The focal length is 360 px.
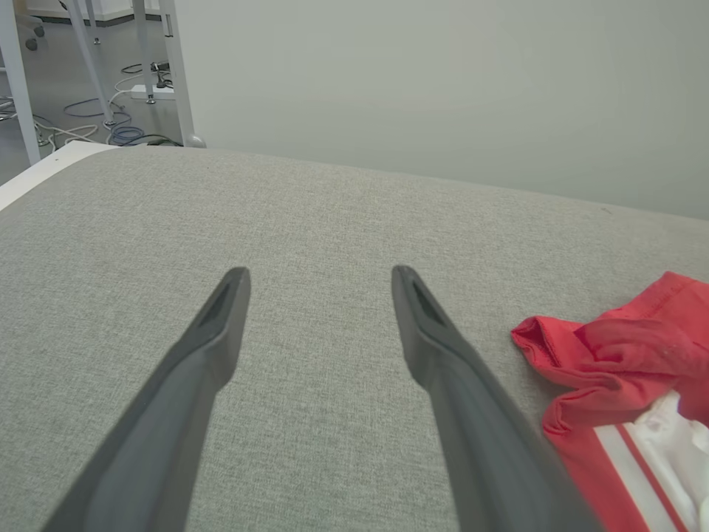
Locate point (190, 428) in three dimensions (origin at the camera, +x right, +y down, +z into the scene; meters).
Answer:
(-0.030, 0.030, 0.063)

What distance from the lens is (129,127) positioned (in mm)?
1192

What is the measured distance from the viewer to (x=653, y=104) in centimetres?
55.6

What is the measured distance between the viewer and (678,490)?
7.12 inches

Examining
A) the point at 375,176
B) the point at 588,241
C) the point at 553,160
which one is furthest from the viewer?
the point at 553,160

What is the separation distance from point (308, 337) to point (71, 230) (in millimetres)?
235

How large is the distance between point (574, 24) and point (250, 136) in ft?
1.73

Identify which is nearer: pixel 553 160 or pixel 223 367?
pixel 223 367

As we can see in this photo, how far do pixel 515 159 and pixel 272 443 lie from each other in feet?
2.01

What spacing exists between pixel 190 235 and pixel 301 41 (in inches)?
16.52

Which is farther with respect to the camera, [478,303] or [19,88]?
[19,88]

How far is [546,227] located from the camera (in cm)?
37.2

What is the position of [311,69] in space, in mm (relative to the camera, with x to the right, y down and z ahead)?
(-70, -322, 573)

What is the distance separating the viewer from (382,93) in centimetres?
58.7

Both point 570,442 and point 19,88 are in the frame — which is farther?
point 19,88

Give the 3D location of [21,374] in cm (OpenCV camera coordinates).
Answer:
(-19.7, 6.6, 18.7)

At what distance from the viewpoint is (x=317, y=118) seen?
0.63m

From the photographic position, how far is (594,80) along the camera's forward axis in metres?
0.54

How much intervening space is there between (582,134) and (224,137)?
619mm

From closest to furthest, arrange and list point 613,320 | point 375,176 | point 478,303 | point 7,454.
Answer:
point 7,454, point 613,320, point 478,303, point 375,176

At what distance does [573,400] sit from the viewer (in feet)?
0.66

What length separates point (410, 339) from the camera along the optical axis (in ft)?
0.29

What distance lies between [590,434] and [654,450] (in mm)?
28
